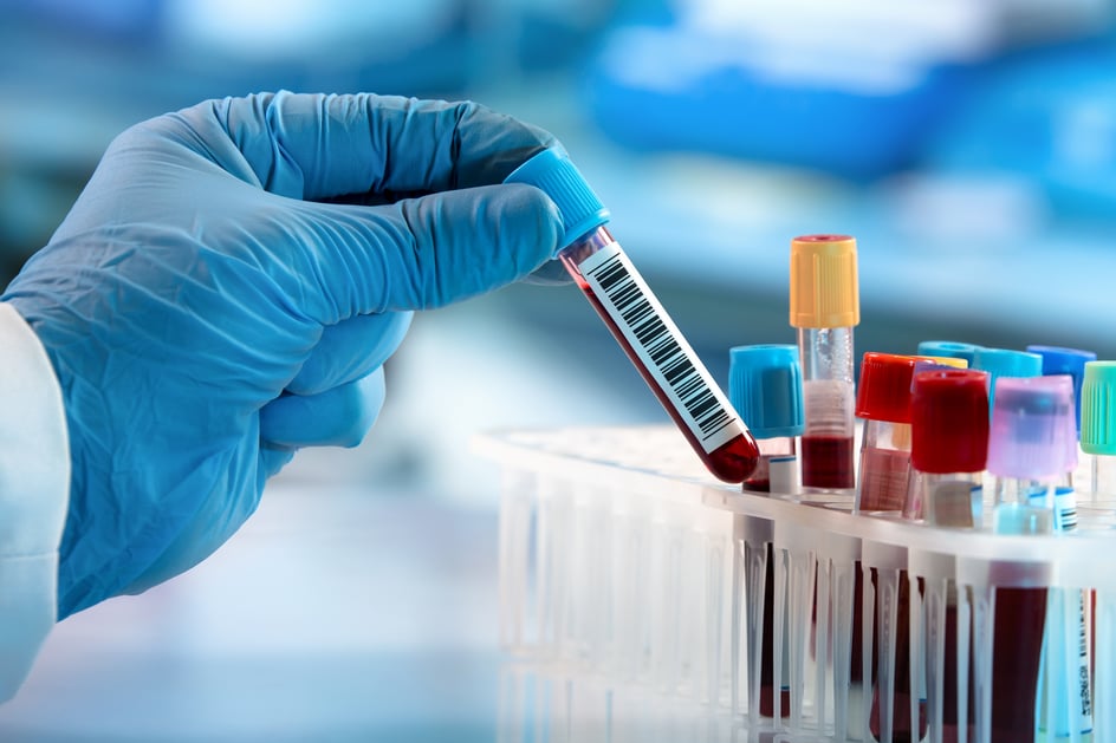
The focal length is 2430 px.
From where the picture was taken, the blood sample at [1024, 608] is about 50.2 cm away.
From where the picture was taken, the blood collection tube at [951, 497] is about 50.3 cm away.
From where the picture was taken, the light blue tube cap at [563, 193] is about 54.1 cm away.
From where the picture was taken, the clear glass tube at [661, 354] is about 53.9 cm away.
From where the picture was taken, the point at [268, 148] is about 55.3 cm away.
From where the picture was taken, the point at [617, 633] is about 59.6 cm away.
